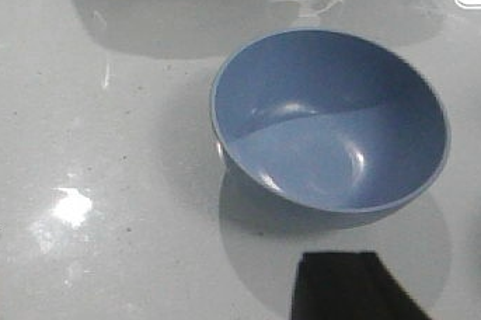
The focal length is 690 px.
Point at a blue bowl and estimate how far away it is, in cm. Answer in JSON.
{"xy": [321, 114], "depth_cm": 45.3}
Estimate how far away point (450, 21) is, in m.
0.522
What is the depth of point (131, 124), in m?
0.455
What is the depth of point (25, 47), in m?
0.494
